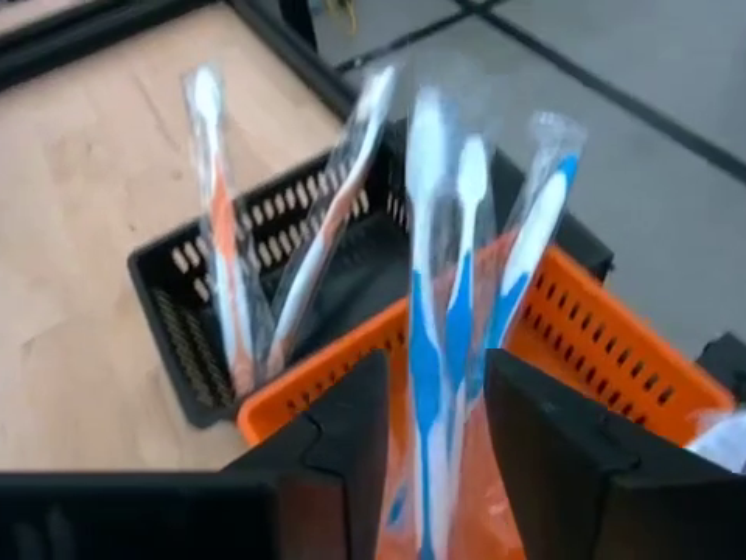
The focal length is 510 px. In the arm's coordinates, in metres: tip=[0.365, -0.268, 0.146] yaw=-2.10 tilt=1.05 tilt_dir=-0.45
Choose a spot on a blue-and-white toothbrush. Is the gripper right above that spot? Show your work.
Blue-and-white toothbrush: pixel (428, 313)
Going straight down, the gripper lands at: (451, 511)
Gap right in the image ≈ -0.004 m
Gap up in the image ≈ 0.066 m
Image right, in the arm's axes = (cos(yaw), sin(yaw)) = (cos(-2.10), sin(-2.10)) = (-0.505, -0.863)
Image up, in the arm's axes = (-sin(yaw), cos(yaw)) = (0.863, -0.505)
Move = gap right · image right + gap up · image up = -0.004 · (-0.505, -0.863) + 0.066 · (0.863, -0.505) = (0.059, -0.030) m
New position = tip + move = (0.365, -0.268) + (0.059, -0.030) = (0.424, -0.298) m
Distance to move = √(0.059² + (-0.030)²) = 0.066 m
Lined up (within 0.02 m)? 0.066 ≥ 0.02, so no
